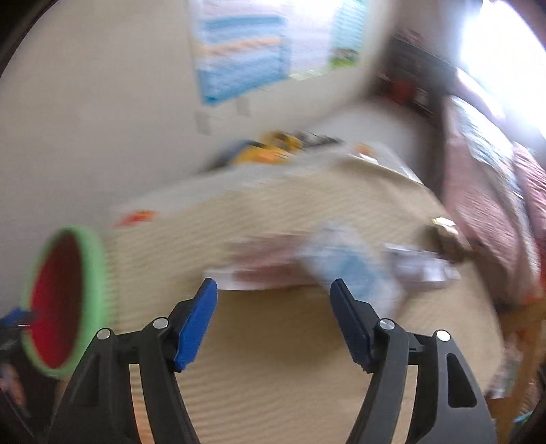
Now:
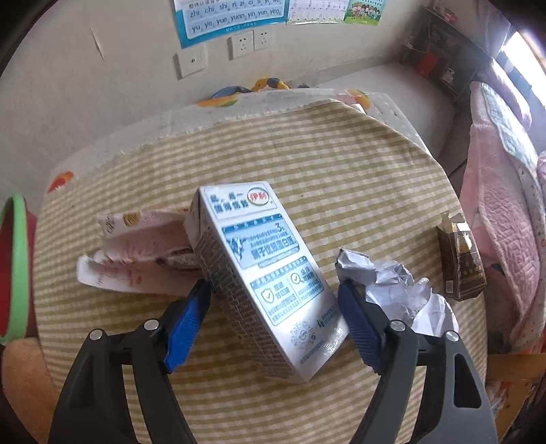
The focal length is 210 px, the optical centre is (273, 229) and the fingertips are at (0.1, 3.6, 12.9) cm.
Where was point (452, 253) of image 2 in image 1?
[442, 236]
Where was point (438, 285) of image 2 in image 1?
[438, 257]
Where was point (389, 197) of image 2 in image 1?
[395, 212]
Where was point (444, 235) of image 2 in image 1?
[436, 228]
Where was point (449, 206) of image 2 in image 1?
[435, 211]
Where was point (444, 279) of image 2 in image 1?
[441, 252]
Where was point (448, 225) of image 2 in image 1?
[438, 222]
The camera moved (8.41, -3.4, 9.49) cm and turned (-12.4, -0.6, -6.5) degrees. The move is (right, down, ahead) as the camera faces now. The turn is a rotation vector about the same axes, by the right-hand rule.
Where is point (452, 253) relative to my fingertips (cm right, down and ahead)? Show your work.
Match in image 1: (442, 236)
Lens distortion: too large to triangulate
Depth: about 13.9 cm
Right of the camera: about 16.4 cm
Down from the camera: about 2.2 cm
Offset = (right, down, depth) - fingertips = (16.4, 2.2, 13.9) - (0.1, 3.6, 12.9) = (16.3, -1.4, 1.0) cm
Would the fingertips close on that exact spot? no
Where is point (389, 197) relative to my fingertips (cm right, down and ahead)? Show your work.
Match in image 1: (395, 212)
Lens distortion: too large to triangulate
Depth: about 17.0 cm
Right of the camera: about 10.7 cm
Down from the camera: about -3.0 cm
Offset = (right, down, depth) - fingertips = (10.7, -3.0, 17.0) - (0.1, 3.6, 12.9) = (10.6, -6.6, 4.1) cm
Would the fingertips close on that exact spot? no
